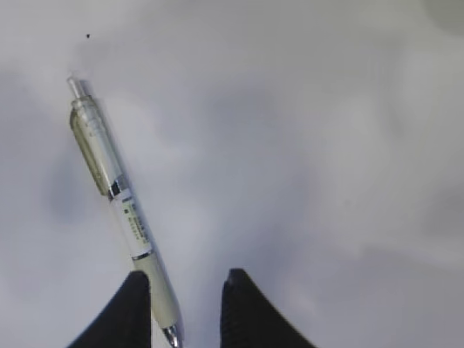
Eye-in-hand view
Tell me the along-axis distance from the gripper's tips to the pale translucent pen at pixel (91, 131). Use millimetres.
113 millimetres
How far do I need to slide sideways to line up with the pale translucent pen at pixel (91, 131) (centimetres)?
Left 4 centimetres
